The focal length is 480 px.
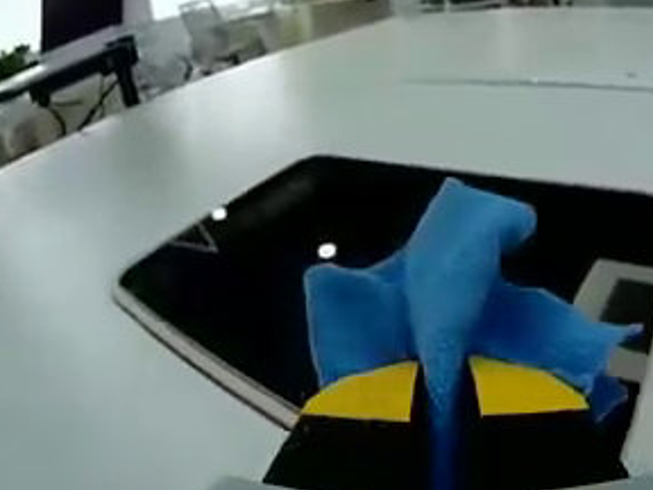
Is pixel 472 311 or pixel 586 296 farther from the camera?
pixel 586 296

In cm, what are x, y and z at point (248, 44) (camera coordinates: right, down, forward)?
(-79.1, -183.2, 418.1)

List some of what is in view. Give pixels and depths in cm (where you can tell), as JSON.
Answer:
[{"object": "mirror", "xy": [282, 255]}, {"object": "blue cloth", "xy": [450, 275], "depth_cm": 12.8}]

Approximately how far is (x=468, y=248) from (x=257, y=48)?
15.074 feet

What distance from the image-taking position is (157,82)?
434.6 centimetres

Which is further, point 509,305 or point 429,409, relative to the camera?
point 509,305

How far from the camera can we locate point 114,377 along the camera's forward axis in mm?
176

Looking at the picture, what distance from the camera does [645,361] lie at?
0.371ft

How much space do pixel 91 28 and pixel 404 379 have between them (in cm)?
87.6

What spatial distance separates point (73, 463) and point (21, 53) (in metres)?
2.938

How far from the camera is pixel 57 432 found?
0.502ft

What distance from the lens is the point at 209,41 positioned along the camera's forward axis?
377.1 cm

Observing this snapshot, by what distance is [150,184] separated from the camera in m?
0.360

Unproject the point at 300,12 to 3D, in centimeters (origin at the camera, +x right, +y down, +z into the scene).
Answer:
(-26.8, -186.0, 356.9)

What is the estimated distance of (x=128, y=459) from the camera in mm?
140

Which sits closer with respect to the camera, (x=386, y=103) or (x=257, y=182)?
(x=257, y=182)

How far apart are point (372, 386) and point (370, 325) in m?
0.040

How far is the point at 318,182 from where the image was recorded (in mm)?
279
